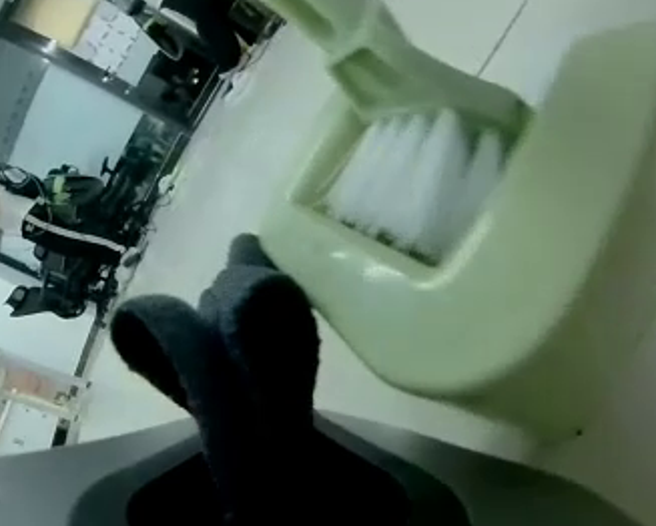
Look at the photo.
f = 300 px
Q: depth from camera for pixel (147, 95)
Measure in m.
A: 2.54 meters
Q: depth from camera for pixel (195, 61)
Measure in m.
A: 2.58 meters
Q: depth from camera for pixel (57, 330)
Measure in m.
A: 2.94 meters
Q: depth from camera for pixel (79, 45)
Measure in m.
A: 2.01 meters
Q: depth from camera for pixel (131, 280)
Measure in m.
A: 1.60 meters
Q: depth from camera for pixel (75, 294)
Measure in m.
A: 2.11 meters
Q: Checking: how far is pixel (75, 382) from my camera right now? Measure in m.
A: 1.67 meters
Q: Distance of pixel (75, 382) relative to pixel (147, 95)? Measure in m.
A: 2.78 meters
